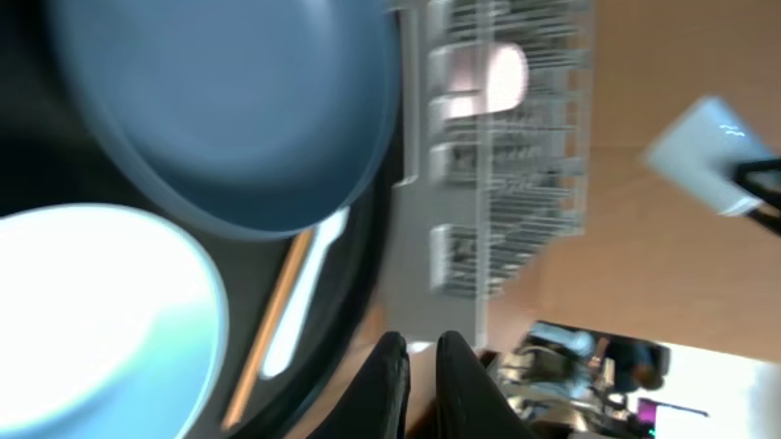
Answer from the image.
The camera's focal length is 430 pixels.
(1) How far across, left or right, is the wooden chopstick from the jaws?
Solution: 9.3 cm left
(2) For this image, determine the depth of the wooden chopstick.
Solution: 29.3 cm
